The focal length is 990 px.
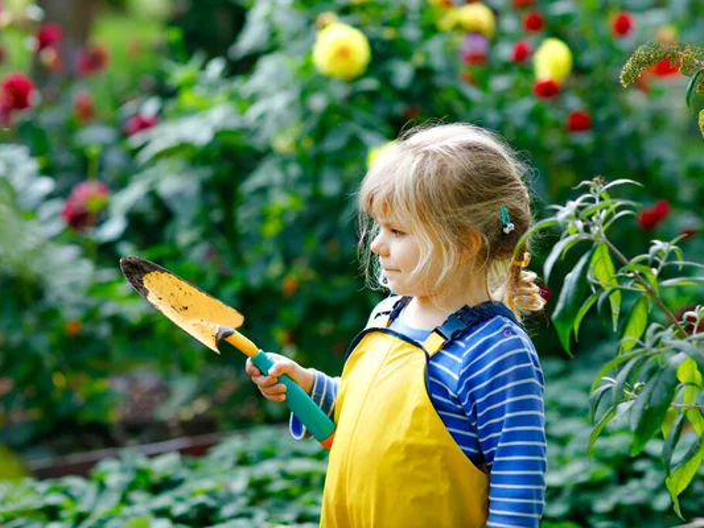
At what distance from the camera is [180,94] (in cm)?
401

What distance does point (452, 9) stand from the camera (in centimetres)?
389

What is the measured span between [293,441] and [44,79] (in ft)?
10.4

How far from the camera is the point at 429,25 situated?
3.81 metres

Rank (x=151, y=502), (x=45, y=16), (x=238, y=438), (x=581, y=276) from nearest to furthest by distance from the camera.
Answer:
(x=581, y=276)
(x=151, y=502)
(x=238, y=438)
(x=45, y=16)

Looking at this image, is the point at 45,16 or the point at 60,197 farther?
the point at 45,16

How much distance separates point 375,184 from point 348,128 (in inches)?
74.0

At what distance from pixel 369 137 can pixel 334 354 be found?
82 centimetres

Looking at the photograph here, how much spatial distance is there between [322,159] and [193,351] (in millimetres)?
885

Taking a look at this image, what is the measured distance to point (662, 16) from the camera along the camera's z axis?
14.3 ft

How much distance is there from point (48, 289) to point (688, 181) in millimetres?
2741

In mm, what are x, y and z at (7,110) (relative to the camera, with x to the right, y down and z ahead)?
(-1297, -579, 3714)

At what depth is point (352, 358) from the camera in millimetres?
1605

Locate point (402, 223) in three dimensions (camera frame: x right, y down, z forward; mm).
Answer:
(75, -61, 1484)

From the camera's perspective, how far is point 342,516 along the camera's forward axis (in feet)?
4.94

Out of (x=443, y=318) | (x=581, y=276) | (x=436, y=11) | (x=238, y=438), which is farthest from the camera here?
(x=436, y=11)

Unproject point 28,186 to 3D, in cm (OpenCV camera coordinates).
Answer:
(-115, -27, 351)

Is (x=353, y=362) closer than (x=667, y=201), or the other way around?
(x=353, y=362)

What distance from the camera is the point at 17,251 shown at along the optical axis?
100 cm

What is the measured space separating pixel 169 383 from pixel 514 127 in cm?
172

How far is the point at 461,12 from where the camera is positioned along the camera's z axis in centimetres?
387

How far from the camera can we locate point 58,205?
365 cm

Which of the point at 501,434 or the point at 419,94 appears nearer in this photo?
the point at 501,434
